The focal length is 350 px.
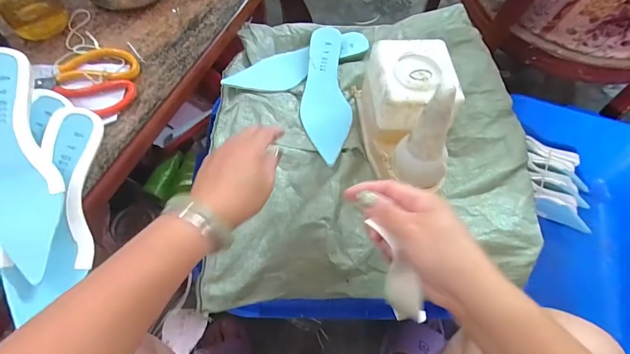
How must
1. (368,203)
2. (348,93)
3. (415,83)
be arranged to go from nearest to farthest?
(368,203), (415,83), (348,93)

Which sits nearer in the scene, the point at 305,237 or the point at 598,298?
the point at 305,237

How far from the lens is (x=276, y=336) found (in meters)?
0.758

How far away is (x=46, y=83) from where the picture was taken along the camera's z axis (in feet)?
1.526

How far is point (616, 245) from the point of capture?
2.939 feet

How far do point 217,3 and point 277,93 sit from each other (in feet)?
0.558

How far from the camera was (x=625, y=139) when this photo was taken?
0.878 meters

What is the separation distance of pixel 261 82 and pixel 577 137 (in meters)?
0.847

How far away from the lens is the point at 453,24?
597mm

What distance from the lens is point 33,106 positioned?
0.408 m

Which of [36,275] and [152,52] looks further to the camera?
[152,52]

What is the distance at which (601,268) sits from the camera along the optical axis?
0.870 meters

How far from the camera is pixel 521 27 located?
2.542 ft

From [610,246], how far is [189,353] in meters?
1.026

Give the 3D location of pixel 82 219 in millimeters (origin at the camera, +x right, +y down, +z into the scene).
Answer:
(-260, 47, 397)

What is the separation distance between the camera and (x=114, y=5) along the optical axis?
535 mm

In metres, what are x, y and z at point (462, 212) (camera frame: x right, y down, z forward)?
(0.198, 0.048, 0.479)

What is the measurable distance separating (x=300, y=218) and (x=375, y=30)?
389 millimetres

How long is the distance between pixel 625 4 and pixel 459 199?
51.9 cm

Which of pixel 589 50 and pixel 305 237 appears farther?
pixel 589 50

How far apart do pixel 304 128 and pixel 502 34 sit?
565 millimetres

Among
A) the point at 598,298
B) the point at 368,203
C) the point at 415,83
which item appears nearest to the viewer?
the point at 368,203

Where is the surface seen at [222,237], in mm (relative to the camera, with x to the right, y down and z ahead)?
(-85, 55, 324)
